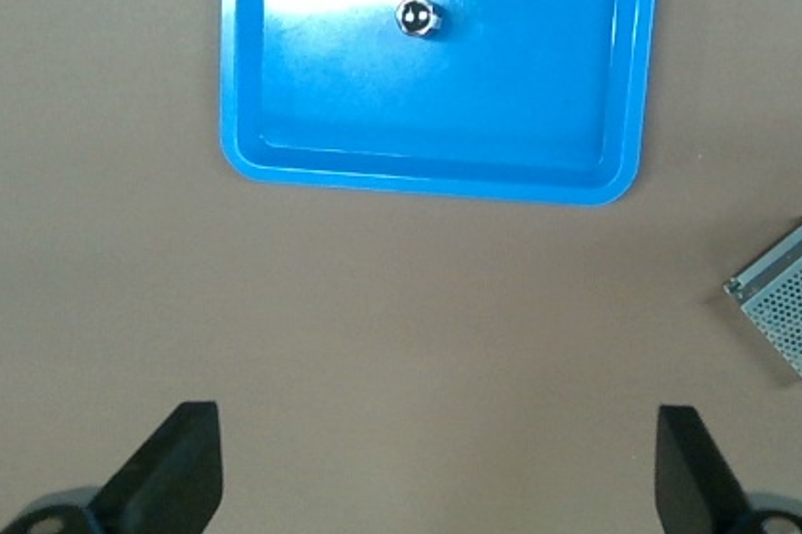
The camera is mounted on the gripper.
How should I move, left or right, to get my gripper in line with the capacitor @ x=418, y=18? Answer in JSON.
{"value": "left"}

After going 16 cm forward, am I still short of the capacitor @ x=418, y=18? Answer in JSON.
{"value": true}

